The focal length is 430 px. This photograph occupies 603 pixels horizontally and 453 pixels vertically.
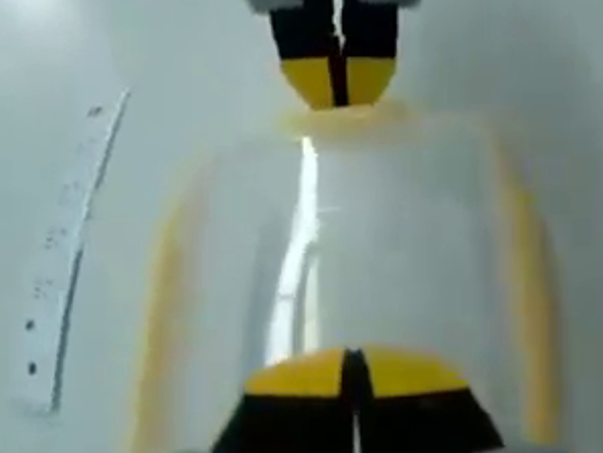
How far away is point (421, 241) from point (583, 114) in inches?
5.32

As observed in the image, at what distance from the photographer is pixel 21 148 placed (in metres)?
0.382

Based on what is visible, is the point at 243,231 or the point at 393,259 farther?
the point at 243,231

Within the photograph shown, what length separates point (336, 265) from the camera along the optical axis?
9.20 inches

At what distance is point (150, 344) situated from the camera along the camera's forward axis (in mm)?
248

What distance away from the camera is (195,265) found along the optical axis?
26.1cm

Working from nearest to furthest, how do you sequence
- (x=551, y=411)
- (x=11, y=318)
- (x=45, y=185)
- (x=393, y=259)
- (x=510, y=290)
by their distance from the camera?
(x=551, y=411), (x=510, y=290), (x=393, y=259), (x=11, y=318), (x=45, y=185)

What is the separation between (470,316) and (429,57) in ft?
0.590

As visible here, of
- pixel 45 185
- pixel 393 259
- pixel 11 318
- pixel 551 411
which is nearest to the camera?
pixel 551 411

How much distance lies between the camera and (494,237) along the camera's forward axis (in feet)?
0.696

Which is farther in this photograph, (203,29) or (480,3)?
(203,29)

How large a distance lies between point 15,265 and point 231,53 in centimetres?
26.8

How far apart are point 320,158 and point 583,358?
0.193 m

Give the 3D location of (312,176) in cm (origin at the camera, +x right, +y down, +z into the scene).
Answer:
(0.7, -3.0, 26.1)

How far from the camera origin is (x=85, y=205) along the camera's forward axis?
31.2 centimetres

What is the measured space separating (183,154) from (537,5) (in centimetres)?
29.8

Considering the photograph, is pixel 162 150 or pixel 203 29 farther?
pixel 203 29

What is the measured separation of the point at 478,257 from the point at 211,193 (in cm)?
17.1

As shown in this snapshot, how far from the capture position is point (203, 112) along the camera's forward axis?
313 mm

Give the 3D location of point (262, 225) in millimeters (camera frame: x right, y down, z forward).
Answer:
(-24, 0, 258)

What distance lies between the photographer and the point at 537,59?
24.5 cm

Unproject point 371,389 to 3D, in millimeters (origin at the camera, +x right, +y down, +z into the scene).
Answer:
(15, 38, 93)

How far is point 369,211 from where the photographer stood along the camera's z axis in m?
0.241
